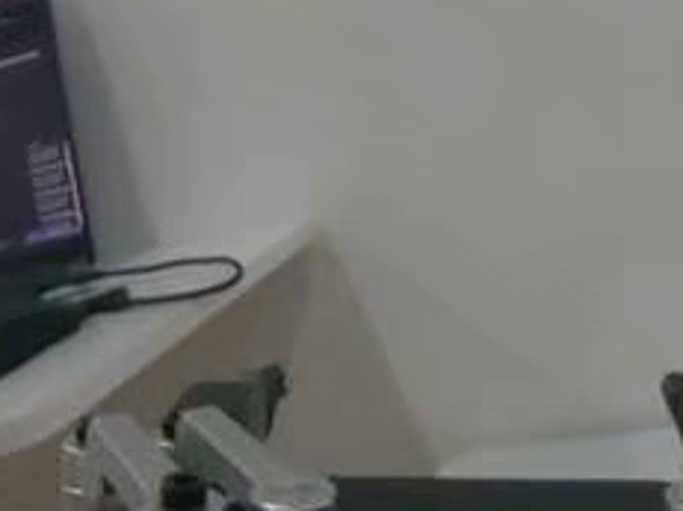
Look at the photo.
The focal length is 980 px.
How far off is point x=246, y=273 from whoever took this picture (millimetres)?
676 mm
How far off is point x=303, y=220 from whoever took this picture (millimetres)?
785 mm
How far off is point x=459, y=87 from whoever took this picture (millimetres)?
708 mm
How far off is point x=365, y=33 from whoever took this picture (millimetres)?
726 mm
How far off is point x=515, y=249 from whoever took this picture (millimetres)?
723 mm
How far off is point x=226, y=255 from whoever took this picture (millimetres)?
737 mm
